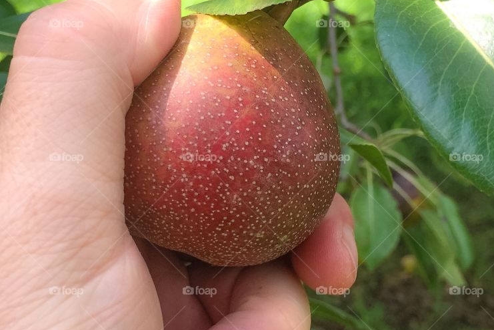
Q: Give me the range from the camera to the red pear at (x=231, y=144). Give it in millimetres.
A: about 263 millimetres
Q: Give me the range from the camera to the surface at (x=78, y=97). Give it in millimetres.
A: about 271 millimetres
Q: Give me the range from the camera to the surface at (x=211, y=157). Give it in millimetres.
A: about 263 millimetres
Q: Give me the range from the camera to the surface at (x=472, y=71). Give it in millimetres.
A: about 240 millimetres
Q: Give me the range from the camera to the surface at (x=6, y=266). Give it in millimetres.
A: about 270 millimetres
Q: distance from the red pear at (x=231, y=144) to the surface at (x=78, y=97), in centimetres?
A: about 4.1 centimetres
